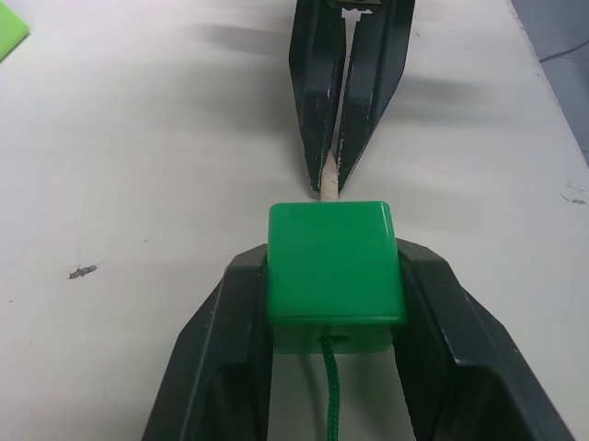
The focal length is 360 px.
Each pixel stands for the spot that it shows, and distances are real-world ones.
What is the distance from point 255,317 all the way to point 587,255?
0.11 m

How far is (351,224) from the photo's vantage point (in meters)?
0.08

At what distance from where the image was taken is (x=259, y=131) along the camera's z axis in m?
0.13

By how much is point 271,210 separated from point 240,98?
0.08 metres

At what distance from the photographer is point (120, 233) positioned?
0.371 feet

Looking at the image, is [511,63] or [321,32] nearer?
[321,32]

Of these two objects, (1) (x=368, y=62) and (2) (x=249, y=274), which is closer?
(2) (x=249, y=274)

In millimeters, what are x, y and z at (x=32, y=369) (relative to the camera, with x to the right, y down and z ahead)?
(-67, 39, 92)

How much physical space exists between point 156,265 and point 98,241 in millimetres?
21

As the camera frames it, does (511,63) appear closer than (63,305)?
No

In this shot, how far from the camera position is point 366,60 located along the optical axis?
10.6cm

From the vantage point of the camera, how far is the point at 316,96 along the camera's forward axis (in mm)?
108

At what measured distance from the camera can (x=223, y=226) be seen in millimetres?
115

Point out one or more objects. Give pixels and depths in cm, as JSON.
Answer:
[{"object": "dark green block", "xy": [334, 262], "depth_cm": 7.6}]

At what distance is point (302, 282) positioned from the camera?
0.243 ft

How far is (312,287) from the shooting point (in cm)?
7.3

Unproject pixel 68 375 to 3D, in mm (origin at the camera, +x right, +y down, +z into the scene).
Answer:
(-58, 41, 92)

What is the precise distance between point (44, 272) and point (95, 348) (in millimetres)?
30
